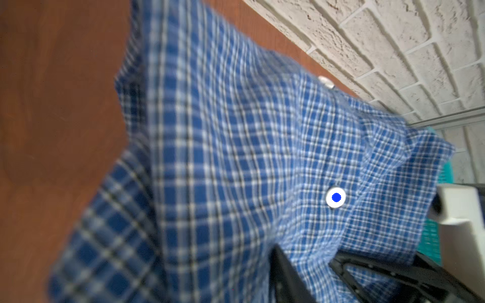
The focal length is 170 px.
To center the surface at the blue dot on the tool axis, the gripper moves 2.7in right and 0.4in up.
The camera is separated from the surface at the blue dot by 4.7in.
